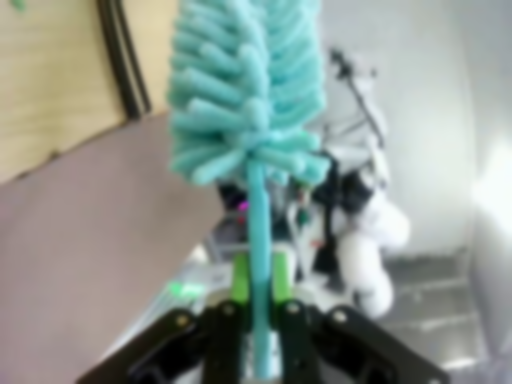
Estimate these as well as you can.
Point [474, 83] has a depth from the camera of two hundred twenty-three centimetres.
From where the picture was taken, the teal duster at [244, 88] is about twelve centimetres away.
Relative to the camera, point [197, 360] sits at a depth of ten centimetres.
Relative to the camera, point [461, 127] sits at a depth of two hundred sixty-two centimetres.
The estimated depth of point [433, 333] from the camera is two hundred fifty centimetres.
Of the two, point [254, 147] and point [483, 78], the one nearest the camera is point [254, 147].
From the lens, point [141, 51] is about twenty-eight centimetres away.
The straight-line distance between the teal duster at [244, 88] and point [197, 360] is eleven centimetres.
